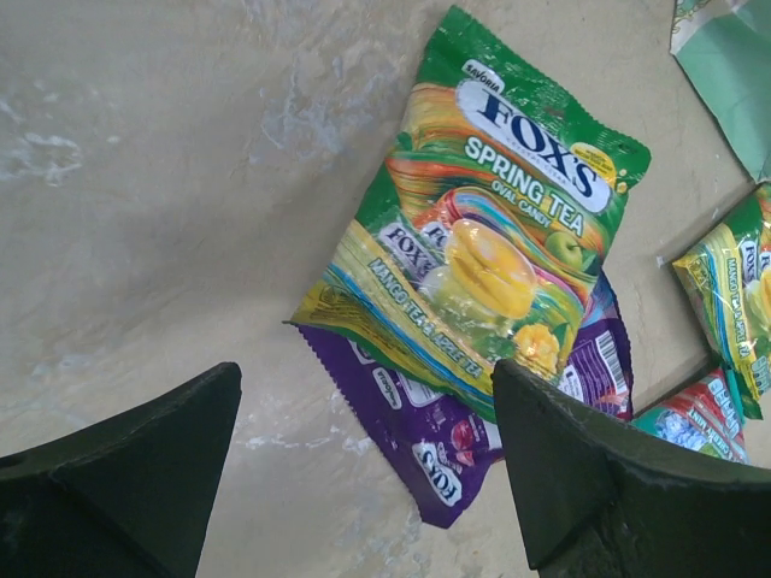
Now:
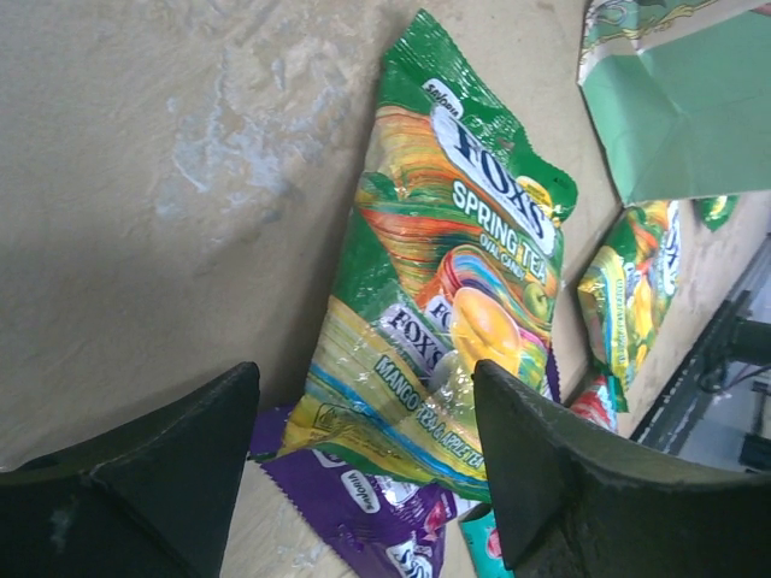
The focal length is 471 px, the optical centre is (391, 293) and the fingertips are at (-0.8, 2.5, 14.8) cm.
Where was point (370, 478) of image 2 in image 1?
[393, 376]
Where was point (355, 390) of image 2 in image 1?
[352, 278]
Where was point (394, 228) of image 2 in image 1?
[405, 169]
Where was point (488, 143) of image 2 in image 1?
[537, 113]
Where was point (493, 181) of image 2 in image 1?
[523, 140]
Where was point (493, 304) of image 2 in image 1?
[498, 238]
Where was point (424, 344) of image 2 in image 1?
[416, 256]
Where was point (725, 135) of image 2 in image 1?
out of view
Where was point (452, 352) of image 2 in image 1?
[443, 266]
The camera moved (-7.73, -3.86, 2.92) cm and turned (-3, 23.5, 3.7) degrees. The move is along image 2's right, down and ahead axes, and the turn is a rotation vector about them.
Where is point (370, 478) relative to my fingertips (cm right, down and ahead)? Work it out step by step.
In image 1: (393, 376)
Lens distortion: small
With the camera's turn undone = (393, 376) rotated by (3, -23.5, -3.7) degrees = (195, 363)
Disparity in x = 195 - 370 = -175 px
Pixels from centre = 195 - 391 = -196 px
Depth = (focal length × move right - pixels from centre × move ahead) / disparity = (471 × (-7.73) - (-196) × 2.92) / (-175) = (-3640.83 - (-572.32)) / (-175) = -3068.51 / (-175) = 17.5 cm
Right of the camera = (x - centre x) × depth / focal length = (370 - 391) × 17.5 / 471 = -0.8 cm
Down from the camera = (y - centre y) × depth / focal length = (478 - 293) × 17.5 / 471 = 6.9 cm
Offset = (right, down, depth) - fingertips = (-0.8, 6.9, 17.5) - (-0.8, 2.5, 14.8) = (0.0, 4.4, 2.7) cm
Is that point where the fingertips would close? no
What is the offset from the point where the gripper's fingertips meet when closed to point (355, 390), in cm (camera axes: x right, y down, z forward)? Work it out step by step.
In image 1: (352, 278)
Lens distortion: small
With the camera's turn undone = (352, 278) rotated by (3, -23.5, -3.7) degrees = (136, 259)
Disparity in x = 136 - 355 = -219 px
Pixels from centre = 136 - 391 = -255 px
Depth = (focal length × move right - pixels from centre × move ahead) / disparity = (471 × (-7.73) - (-255) × 2.92) / (-219) = (-3640.83 - (-744.6)) / (-219) = -2896.23 / (-219) = 13.2 cm
Right of the camera = (x - centre x) × depth / focal length = (355 - 391) × 13.2 / 471 = -1.0 cm
Down from the camera = (y - centre y) × depth / focal length = (390 - 293) × 13.2 / 471 = 2.7 cm
Offset = (right, down, depth) - fingertips = (-1.0, 2.7, 13.2) - (-0.8, 2.5, 14.8) = (-0.2, 0.2, -1.6) cm
Is that point where the fingertips would close? maybe
